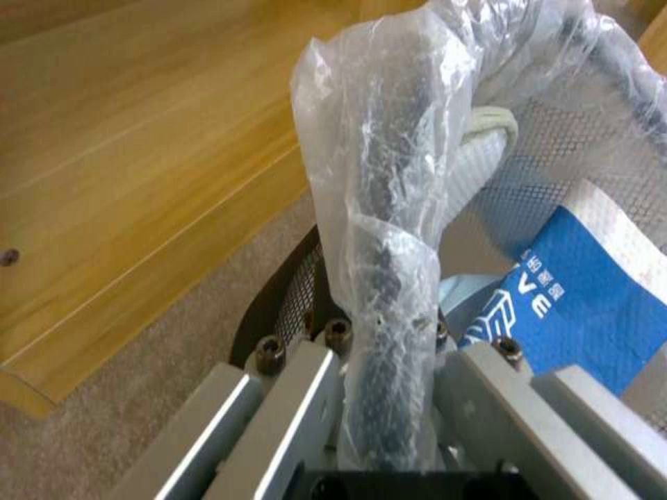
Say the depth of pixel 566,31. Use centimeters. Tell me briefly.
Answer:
From the lens, pixel 566,31 is about 13.0 centimeters away.
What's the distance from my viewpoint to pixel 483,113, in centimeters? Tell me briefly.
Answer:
The z-distance from the camera to pixel 483,113 is 14.0 centimeters.
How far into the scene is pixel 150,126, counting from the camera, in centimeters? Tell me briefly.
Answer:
From the viewpoint of this photo, pixel 150,126 is 38.4 centimeters away.
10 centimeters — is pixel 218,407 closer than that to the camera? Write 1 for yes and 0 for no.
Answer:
1
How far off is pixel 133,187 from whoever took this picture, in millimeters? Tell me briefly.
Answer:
The distance between the lens and pixel 133,187 is 346 millimeters.
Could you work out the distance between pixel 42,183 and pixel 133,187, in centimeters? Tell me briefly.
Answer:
The segment joining pixel 42,183 and pixel 133,187 has a length of 8.1 centimeters.
